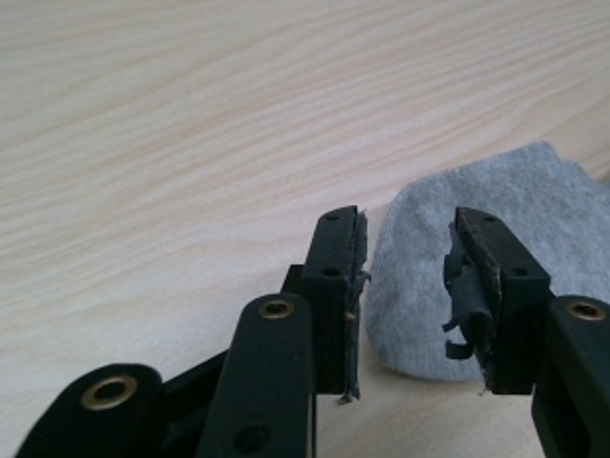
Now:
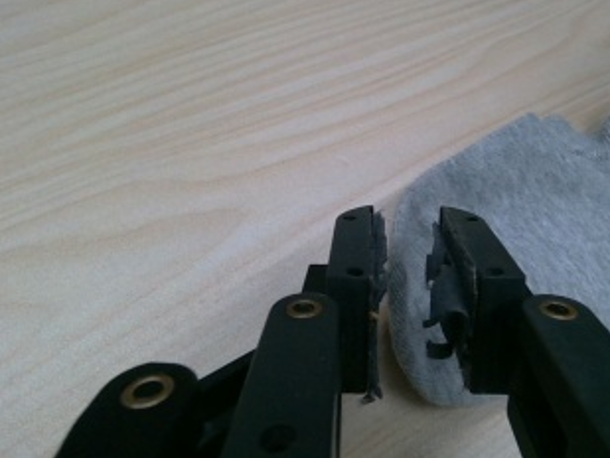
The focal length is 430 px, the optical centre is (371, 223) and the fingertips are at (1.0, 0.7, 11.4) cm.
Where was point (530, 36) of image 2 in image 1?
[571, 94]
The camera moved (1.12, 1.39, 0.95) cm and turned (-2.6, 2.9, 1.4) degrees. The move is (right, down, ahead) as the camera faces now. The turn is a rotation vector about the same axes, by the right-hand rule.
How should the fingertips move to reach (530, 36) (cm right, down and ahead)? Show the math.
Match in image 1: (571, 94)
Lens distortion: small
Without the rotation = (571, 94) rotated by (2.6, -2.9, -1.4) degrees = (544, 71)
Shift in y = 71 - 36 = 35 px
Pixels from centre = 71 - 223 = -152 px
Depth = (focal length × move down - pixels from centre × move ahead) / shift = (430 × 1.39 - (-152) × 0.95) / 35 = (597.7 - (-144.4)) / 35 = 742.1 / 35 = 21.2 cm
Right of the camera = (x - centre x) × depth / focal length = (530 - 371) × 21.2 / 430 = 7.8 cm
Down from the camera = (y - centre y) × depth / focal length = (36 - 223) × 21.2 / 430 = -9.2 cm
From the fingertips = (right, down, depth) - fingertips = (7.8, -9.2, 21.2) - (1.0, 0.7, 11.4) = (6.8, -9.9, 9.8) cm
Would closing now pinch that exact spot? no
